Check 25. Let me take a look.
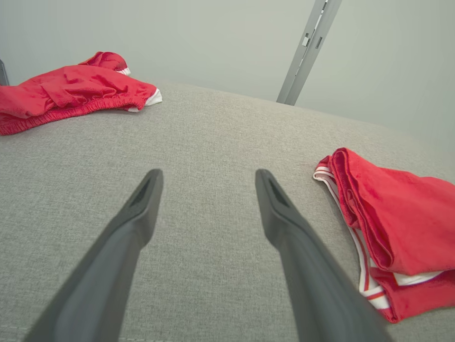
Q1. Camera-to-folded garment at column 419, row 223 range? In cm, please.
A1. around 25.3 centimeters

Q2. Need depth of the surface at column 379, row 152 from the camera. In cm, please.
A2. around 43.2 centimeters

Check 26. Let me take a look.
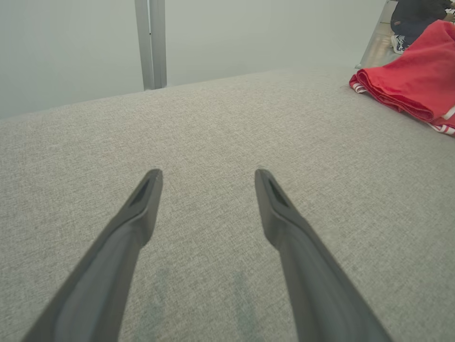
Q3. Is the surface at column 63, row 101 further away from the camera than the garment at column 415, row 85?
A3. yes

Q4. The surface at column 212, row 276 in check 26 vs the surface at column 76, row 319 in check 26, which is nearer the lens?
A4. the surface at column 76, row 319 in check 26

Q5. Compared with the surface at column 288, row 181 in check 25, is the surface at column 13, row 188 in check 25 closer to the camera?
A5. yes

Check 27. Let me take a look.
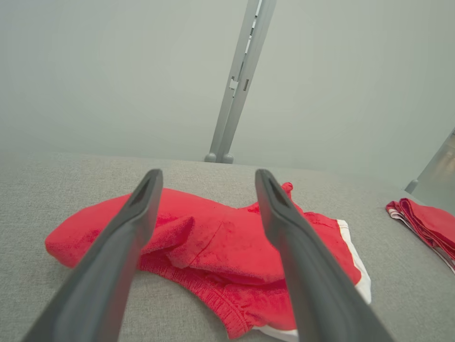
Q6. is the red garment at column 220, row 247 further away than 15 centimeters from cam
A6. yes

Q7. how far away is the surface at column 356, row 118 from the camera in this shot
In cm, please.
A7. around 91.6 centimeters

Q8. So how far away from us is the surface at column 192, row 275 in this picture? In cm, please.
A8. around 22.7 centimeters

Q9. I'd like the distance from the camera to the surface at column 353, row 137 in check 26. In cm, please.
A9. around 29.6 centimeters

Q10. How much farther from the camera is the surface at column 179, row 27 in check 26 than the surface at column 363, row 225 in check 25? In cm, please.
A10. 35.5 centimeters

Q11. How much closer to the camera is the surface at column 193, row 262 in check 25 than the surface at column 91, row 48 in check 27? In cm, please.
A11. 32.7 centimeters

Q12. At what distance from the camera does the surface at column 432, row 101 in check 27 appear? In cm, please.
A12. around 99.2 centimeters

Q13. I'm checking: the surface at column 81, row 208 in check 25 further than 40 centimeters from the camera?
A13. no

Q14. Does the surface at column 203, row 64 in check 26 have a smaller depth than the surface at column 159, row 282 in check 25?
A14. no

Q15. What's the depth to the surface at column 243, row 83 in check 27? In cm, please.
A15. around 70.3 centimeters

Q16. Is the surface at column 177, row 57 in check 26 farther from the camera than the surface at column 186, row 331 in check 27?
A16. yes

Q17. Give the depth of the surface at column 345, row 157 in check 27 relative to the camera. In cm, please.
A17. around 101.1 centimeters

